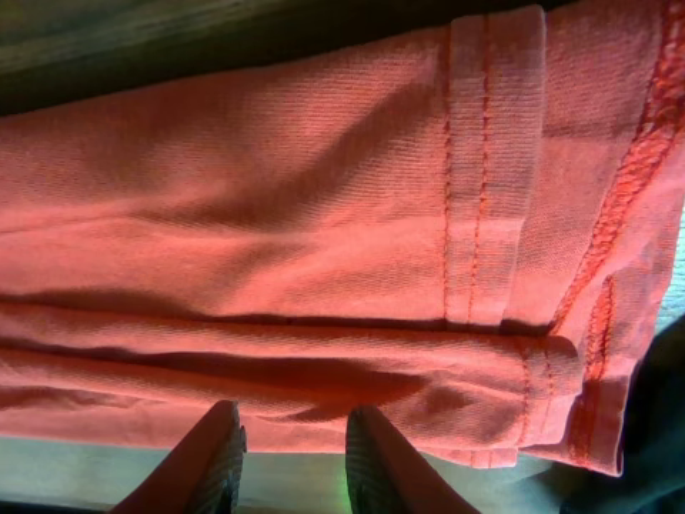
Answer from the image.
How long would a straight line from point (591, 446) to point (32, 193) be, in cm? Approximately 18 centimeters.
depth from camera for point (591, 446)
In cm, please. That's 16 centimeters.
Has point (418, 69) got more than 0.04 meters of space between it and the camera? yep
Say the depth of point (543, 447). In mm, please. Depth: 167 millimeters.
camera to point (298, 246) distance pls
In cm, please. It's 11 centimeters away.
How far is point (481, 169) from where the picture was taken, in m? It's 0.09 meters away.
